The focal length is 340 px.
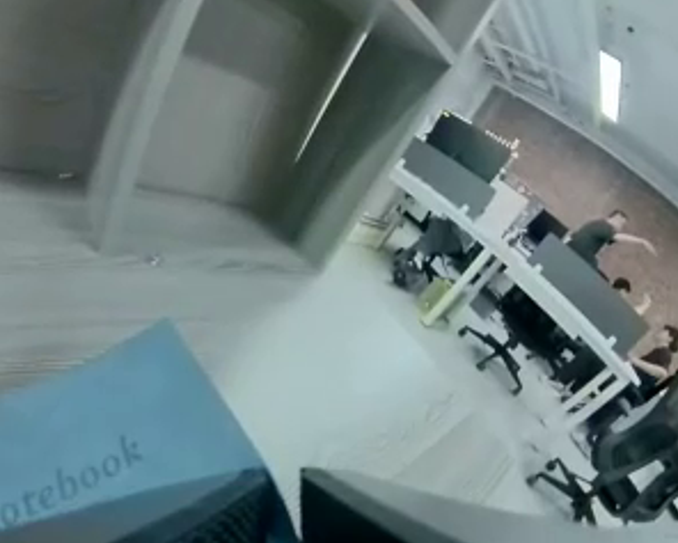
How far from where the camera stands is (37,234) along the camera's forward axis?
0.655ft

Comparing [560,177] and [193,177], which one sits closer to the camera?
[193,177]

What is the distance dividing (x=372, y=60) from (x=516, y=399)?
2684 mm

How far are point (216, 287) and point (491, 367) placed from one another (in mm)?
2748

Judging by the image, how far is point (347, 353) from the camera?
309 mm

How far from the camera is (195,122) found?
13.51 inches

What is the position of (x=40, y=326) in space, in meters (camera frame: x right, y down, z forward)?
(-0.167, 0.028, 0.150)

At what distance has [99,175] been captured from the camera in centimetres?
23.9

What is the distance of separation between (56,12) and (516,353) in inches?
144.74

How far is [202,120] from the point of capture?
13.62 inches

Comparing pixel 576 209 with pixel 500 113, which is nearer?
pixel 576 209

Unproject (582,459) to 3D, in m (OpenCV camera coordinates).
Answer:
(1.933, 1.382, 2.229)

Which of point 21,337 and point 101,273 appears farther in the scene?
point 101,273

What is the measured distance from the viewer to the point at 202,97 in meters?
0.330

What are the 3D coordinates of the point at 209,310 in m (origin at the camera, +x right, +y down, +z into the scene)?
(-0.098, 0.029, 0.249)

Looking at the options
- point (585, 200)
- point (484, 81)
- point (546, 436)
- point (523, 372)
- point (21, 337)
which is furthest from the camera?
point (484, 81)

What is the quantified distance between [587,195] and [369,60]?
16.187 feet

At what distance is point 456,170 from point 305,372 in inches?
93.80

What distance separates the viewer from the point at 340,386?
0.872ft

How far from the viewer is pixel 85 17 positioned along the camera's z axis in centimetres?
20.8

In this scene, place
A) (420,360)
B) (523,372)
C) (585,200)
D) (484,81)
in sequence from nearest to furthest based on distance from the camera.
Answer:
(420,360) → (523,372) → (585,200) → (484,81)

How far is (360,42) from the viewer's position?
0.389m

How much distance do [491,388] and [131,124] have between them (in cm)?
259.1
